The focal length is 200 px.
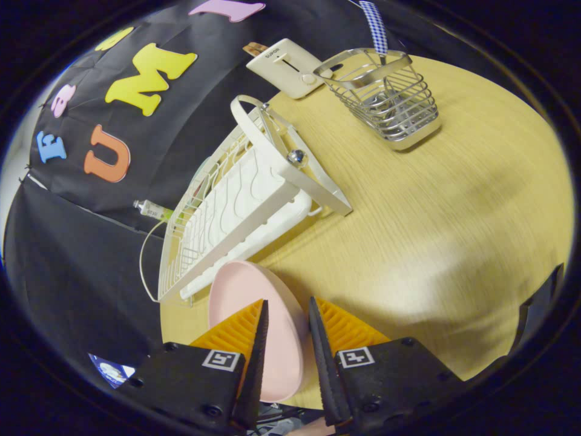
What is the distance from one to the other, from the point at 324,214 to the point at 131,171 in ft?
3.095

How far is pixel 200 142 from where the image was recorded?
2.220 feet

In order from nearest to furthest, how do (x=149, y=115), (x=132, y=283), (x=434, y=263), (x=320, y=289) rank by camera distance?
(x=434, y=263), (x=320, y=289), (x=149, y=115), (x=132, y=283)

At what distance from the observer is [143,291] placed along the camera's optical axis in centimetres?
74.4

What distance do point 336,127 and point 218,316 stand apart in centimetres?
35.7

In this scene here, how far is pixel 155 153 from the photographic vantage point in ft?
2.122

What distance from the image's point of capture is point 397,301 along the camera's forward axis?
120 millimetres

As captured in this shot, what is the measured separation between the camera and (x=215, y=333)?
0.085m

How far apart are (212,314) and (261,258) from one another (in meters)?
0.127

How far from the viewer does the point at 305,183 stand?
0.432ft

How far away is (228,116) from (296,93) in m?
0.394

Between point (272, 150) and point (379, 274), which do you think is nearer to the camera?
point (272, 150)

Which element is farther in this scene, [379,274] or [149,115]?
[149,115]

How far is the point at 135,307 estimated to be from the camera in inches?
26.06

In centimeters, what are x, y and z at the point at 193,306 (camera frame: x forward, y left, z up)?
(34.5, 21.2, -22.1)

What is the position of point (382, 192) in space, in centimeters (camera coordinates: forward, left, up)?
(16.6, -8.5, 2.8)

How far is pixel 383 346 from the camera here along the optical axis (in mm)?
60

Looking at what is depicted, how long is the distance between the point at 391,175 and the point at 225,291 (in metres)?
0.258

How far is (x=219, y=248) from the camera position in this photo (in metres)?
0.184

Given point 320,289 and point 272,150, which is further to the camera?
point 320,289

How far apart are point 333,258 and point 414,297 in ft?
0.283

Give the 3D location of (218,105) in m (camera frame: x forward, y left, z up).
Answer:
(0.565, 0.264, 0.481)

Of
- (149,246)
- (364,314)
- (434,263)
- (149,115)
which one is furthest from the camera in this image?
(149,246)
